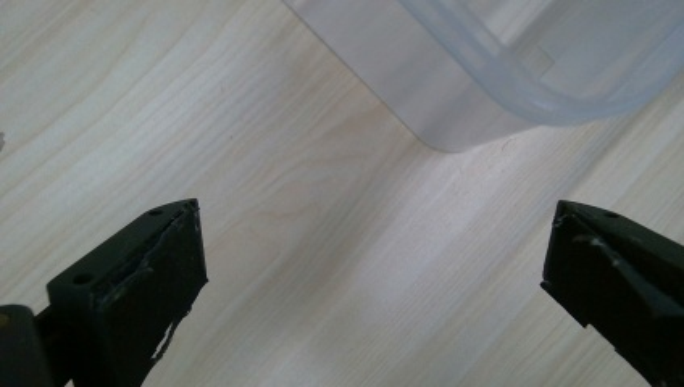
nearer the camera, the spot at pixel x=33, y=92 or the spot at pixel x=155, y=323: spot at pixel x=155, y=323
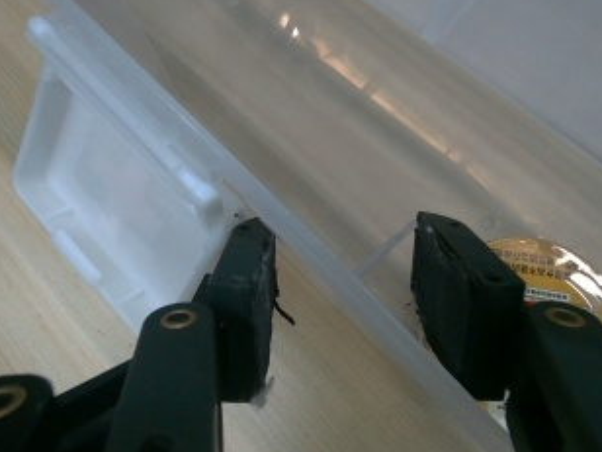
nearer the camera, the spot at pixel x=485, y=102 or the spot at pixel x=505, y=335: spot at pixel x=505, y=335
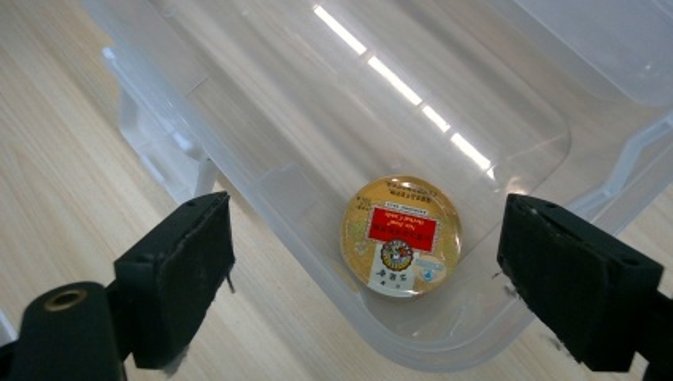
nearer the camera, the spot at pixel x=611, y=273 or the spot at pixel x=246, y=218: spot at pixel x=611, y=273
